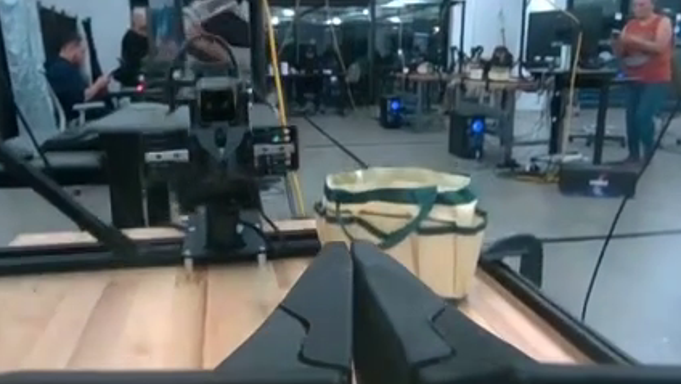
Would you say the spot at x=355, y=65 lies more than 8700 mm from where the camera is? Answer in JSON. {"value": false}
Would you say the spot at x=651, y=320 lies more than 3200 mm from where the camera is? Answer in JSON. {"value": false}
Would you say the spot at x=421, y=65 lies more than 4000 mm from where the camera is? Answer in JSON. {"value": true}
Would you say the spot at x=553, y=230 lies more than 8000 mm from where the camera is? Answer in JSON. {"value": false}
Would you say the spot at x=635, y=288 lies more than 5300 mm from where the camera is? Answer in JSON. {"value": false}
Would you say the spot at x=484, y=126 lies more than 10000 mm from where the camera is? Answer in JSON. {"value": false}
